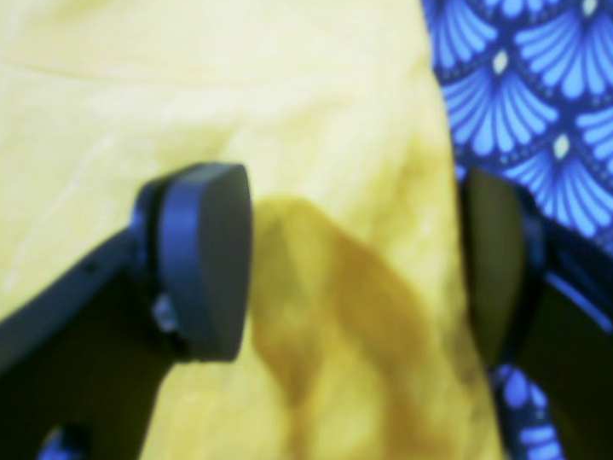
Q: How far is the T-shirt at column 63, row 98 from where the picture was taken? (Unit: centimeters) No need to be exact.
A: 14 centimeters
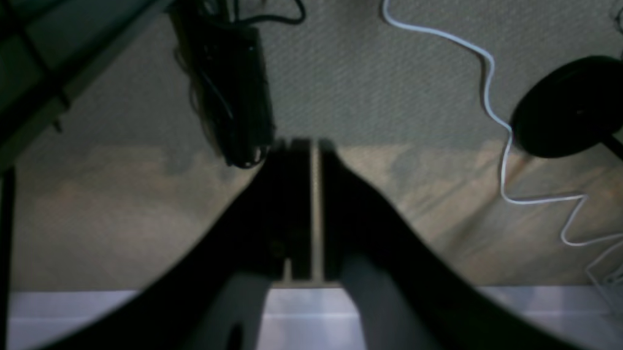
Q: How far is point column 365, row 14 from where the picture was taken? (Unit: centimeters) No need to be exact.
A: 42 centimeters
